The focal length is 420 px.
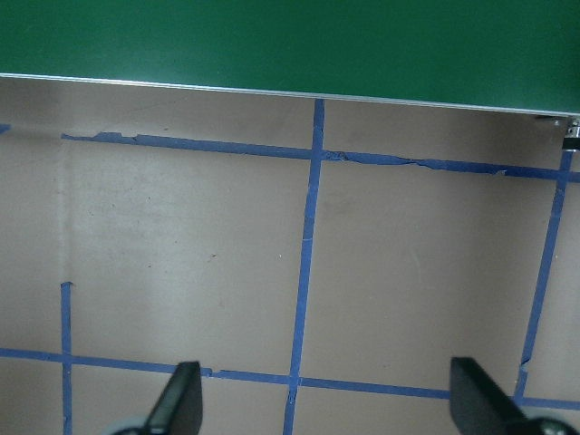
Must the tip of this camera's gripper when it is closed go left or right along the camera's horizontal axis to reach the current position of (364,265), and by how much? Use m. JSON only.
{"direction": "right", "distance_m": 0.062}

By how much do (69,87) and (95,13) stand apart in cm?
10.5

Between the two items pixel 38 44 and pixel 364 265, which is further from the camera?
pixel 364 265

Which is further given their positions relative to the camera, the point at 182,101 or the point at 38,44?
the point at 182,101

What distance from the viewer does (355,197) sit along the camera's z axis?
0.415 m

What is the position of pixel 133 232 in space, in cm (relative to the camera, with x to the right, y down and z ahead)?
(-16.1, 1.5, 42.9)

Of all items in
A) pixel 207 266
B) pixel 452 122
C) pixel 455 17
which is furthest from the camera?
pixel 207 266

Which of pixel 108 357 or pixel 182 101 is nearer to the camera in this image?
pixel 182 101

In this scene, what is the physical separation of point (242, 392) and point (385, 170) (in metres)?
0.281

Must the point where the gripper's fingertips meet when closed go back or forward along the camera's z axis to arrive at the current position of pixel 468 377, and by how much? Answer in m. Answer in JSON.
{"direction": "back", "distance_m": 0.030}

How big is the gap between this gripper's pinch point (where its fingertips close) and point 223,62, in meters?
0.252

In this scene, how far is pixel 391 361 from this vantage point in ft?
1.460

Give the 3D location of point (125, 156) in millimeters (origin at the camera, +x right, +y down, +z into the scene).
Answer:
(-164, -60, 415)

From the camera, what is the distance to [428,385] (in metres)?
0.449

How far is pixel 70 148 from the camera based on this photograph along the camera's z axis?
41.5cm

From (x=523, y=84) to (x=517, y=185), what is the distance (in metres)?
0.118

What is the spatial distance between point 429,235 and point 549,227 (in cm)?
11.8

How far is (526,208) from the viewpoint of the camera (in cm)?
41.2

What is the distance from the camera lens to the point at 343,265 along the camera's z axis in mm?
428

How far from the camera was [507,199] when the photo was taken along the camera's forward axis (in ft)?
1.348

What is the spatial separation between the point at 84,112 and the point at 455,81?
1.107 feet

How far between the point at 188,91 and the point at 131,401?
0.338 metres

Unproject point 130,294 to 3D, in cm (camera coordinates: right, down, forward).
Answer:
(-16.9, 8.0, 44.1)

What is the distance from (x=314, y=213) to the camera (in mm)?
419

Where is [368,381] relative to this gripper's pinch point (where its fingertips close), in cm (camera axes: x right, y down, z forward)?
(7.0, 11.8, 29.0)

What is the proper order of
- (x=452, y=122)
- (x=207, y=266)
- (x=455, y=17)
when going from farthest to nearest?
1. (x=207, y=266)
2. (x=452, y=122)
3. (x=455, y=17)

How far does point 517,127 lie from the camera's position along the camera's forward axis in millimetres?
398
